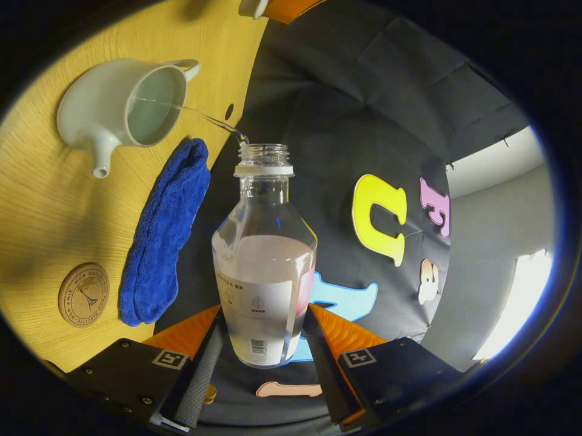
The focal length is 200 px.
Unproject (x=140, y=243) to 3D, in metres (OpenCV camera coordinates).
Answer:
(-0.221, 0.043, 0.223)

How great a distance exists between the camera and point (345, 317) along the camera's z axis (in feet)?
1.833

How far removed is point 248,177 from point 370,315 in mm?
742

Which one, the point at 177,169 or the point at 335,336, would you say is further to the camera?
the point at 177,169

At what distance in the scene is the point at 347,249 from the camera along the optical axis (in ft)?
2.038

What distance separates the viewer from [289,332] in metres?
0.104

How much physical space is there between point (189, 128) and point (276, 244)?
1.127 feet

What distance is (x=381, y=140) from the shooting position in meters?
0.630

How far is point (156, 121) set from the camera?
0.112 metres

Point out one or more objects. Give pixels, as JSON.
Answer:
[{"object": "bench", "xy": [31, 205]}, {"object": "open teapot", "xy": [116, 111]}, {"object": "tilted water bottle", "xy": [265, 266]}]

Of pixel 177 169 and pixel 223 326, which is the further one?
pixel 177 169

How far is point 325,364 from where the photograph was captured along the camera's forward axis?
0.229 feet

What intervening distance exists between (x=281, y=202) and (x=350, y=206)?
1.718 feet

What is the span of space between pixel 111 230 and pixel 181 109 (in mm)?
184

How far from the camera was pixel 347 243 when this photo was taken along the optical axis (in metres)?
0.623

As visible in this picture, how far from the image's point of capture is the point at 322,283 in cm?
56.2

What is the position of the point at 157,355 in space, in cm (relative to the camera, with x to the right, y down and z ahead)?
(-5.6, 7.0, 4.9)

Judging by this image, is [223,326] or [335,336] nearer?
[335,336]
